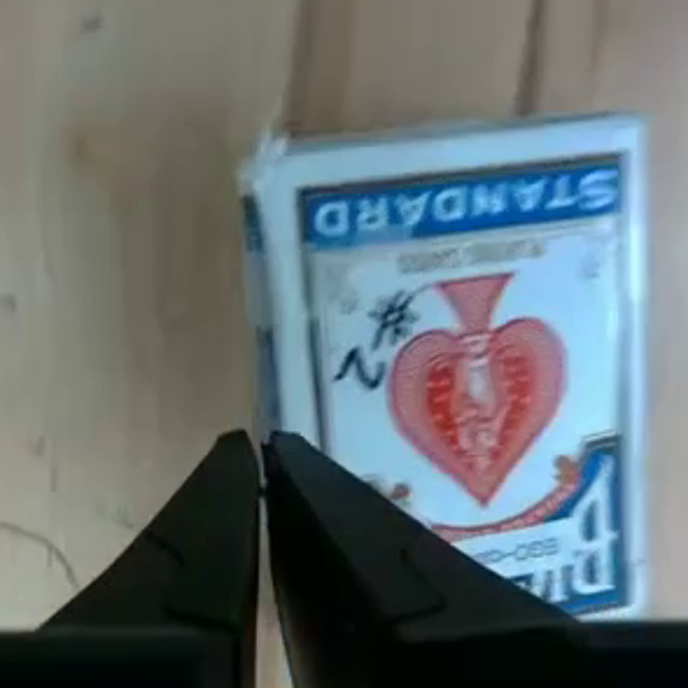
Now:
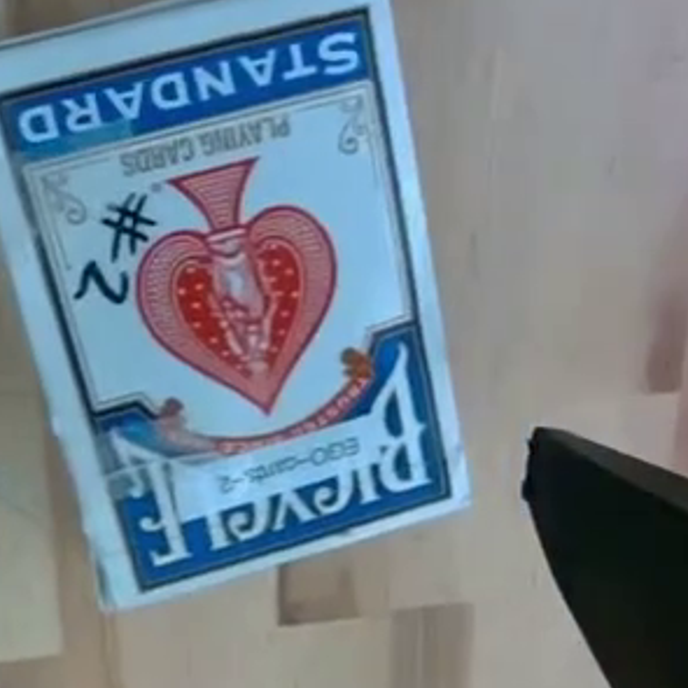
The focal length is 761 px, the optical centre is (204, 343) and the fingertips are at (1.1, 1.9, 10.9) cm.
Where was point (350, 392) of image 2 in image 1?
[558, 496]
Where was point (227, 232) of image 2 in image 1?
[477, 335]
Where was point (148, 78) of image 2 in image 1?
[433, 190]
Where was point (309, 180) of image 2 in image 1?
[553, 298]
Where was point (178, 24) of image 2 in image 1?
[466, 147]
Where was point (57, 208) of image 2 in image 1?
[333, 296]
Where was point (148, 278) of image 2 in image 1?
[402, 369]
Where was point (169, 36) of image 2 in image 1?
[456, 156]
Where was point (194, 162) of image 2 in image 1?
[459, 270]
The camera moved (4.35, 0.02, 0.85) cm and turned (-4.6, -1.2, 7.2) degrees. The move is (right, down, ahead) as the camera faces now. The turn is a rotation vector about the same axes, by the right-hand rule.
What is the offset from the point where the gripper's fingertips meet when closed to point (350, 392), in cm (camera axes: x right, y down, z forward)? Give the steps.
Same point in image 1: (558, 496)
Lens distortion: small
Without the rotation = (558, 496) rotated by (4.6, 1.2, -7.2) degrees = (586, 388)
Parallax in x = 586 - 350 = 236 px
Pixels from centre = 586 - 204 = 382 px
Depth = (focal length · move right - pixels from centre · move ahead) / parallax = (761 · 4.35 - 382 · 0.85) / 236 = (3310.35 - 324.7) / 236 = 2985.65 / 236 = 12.7 cm
Right of the camera = (x - centre x) · depth / focal length = (350 - 204) · 12.7 / 761 = 2.4 cm
Down from the camera = (y - centre y) · depth / focal length = (392 - 343) · 12.7 / 761 = 0.8 cm
From the fingertips = (right, down, depth) - fingertips = (2.4, 0.8, 12.7) - (1.1, 1.9, 10.9) = (1.3, -1.1, 1.8) cm
Would the fingertips close on that exact spot? no
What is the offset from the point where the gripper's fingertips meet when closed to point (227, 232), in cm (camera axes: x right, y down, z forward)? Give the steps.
Same point in image 1: (477, 335)
Lens distortion: small
Without the rotation = (477, 335) rotated by (4.6, 1.2, -7.2) degrees = (490, 238)
Parallax in x = 490 - 227 = 263 px
Pixels from centre = 490 - 204 = 286 px
Depth = (focal length · move right - pixels from centre · move ahead) / parallax = (761 · 4.35 - 286 · 0.85) / 263 = (3310.35 - 243.1) / 263 = 3067.25 / 263 = 11.7 cm
Right of the camera = (x - centre x) · depth / focal length = (227 - 204) · 11.7 / 761 = 0.4 cm
Down from the camera = (y - centre y) · depth / focal length = (232 - 343) · 11.7 / 761 = -1.7 cm
From the fingertips = (right, down, depth) - fingertips = (0.4, -1.7, 11.7) - (1.1, 1.9, 10.9) = (-0.7, -3.6, 0.8) cm
Would the fingertips close on that exact spot? no
